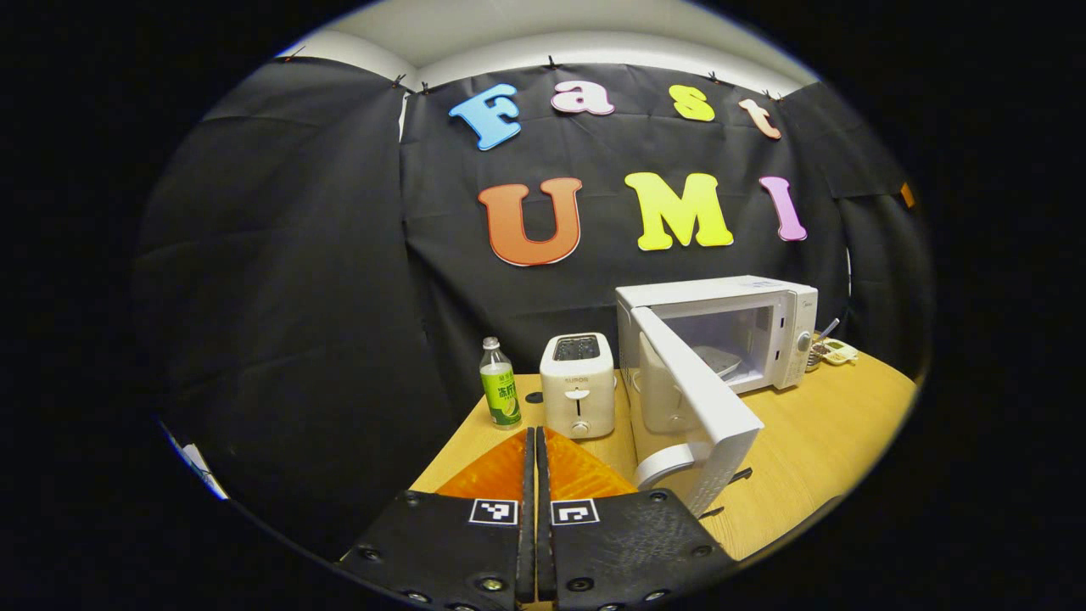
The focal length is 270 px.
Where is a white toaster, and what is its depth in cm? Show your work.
Pixel: (579, 378)
Edges: (542, 390), (616, 381)
Size in pixels = sqrt((616 - 542)^2 + (390 - 381)^2) = 75 px
Actual size ≈ 11.3 cm
Distance from the camera = focal length * actual size / size in pixels = 270 * 11.3 / 75 = 40.7 cm
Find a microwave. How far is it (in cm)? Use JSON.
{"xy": [714, 333], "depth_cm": 54.0}
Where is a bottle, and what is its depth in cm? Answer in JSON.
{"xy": [495, 367], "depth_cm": 45.1}
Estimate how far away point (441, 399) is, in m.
0.776
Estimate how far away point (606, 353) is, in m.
0.429
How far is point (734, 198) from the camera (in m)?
0.665
